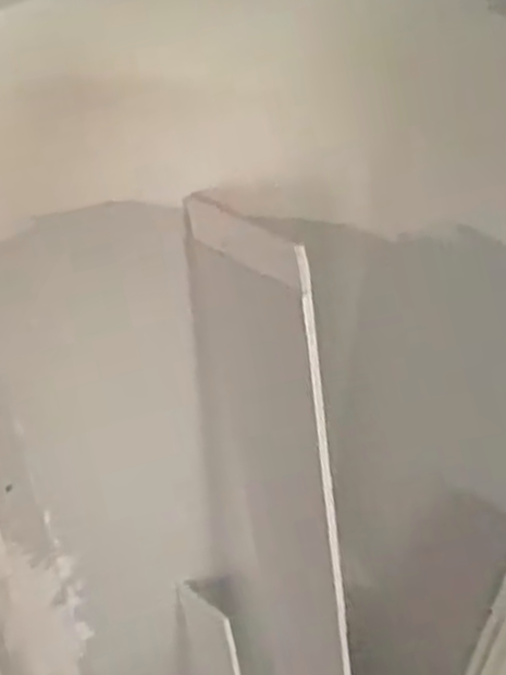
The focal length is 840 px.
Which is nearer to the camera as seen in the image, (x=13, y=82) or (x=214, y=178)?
(x=13, y=82)

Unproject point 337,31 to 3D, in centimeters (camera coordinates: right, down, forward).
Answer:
(5.3, -19.3, 52.3)

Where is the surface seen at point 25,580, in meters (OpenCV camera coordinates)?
(-0.231, 0.246, 0.863)

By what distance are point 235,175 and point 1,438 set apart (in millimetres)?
305

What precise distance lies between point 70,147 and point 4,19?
102mm

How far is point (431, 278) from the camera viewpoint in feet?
2.06

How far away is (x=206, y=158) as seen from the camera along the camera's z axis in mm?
596

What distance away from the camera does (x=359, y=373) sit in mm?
733

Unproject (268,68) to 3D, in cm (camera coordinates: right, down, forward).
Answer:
(1.0, -17.7, 54.5)

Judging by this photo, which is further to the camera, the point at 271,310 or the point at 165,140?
the point at 271,310

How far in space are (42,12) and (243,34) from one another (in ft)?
0.41

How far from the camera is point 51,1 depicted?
496 millimetres

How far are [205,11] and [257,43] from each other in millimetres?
39

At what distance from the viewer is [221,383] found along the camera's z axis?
76.0cm

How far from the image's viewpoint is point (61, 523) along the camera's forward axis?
2.797ft

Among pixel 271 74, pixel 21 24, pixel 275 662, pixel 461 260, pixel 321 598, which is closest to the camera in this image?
pixel 21 24

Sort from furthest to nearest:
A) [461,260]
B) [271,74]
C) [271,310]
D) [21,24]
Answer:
[271,310] → [461,260] → [271,74] → [21,24]

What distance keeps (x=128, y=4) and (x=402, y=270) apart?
27.4 centimetres

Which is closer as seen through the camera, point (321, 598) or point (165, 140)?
point (165, 140)

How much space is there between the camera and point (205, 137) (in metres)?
0.58

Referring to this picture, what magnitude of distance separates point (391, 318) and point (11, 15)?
359 millimetres

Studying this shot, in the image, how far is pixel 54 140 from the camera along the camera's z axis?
1.841ft

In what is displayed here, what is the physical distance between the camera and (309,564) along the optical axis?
31.79 inches
